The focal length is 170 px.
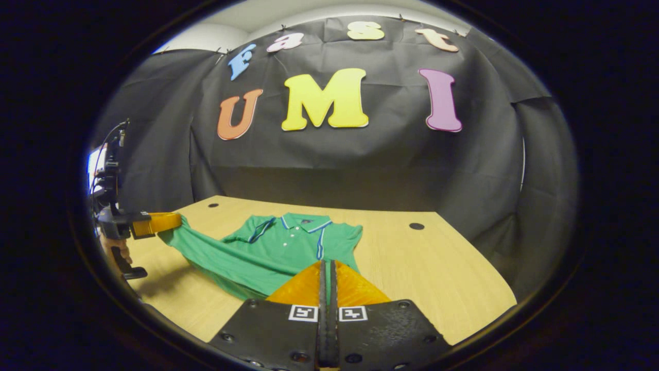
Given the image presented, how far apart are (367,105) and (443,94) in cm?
31.8

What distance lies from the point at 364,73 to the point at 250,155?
0.636 m

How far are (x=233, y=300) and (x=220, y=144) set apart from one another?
0.836m

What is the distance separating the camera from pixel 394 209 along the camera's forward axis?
62.0 cm

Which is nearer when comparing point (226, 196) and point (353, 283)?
point (353, 283)

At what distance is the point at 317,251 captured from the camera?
0.354m

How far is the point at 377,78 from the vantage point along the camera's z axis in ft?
1.611

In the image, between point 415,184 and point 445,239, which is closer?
point 445,239

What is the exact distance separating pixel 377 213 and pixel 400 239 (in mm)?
202

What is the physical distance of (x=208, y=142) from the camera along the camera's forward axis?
0.719m

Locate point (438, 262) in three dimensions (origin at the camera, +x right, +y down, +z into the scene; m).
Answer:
(0.253, 0.191, 0.289)

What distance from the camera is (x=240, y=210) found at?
60.9cm

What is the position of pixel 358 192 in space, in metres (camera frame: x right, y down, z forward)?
(0.106, 0.010, 0.621)

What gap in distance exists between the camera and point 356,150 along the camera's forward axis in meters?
0.568

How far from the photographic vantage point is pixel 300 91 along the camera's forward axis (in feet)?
1.907

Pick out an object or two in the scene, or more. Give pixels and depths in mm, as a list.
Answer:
- shirt (288, 242): 396 mm

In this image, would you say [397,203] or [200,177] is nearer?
[397,203]

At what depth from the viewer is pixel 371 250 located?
371mm
